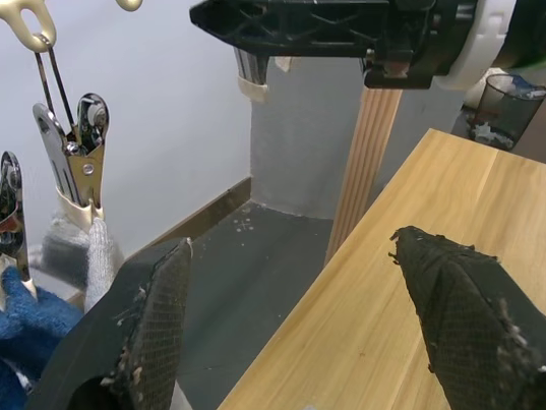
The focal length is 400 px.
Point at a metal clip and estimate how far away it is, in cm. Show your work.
Position in the image: (75, 152)
Edges: (43, 139), (109, 118)
Span in pixels = √((109 − 43)² + (139 − 118)²) = 69 px
Actual span ≈ 2.9 cm
Distance from the camera = focal length × actual span / span in pixels = 400 × 2.9 / 69 = 16.8 cm
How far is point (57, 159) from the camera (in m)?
0.170
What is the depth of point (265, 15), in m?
0.130
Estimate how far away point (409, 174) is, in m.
0.496
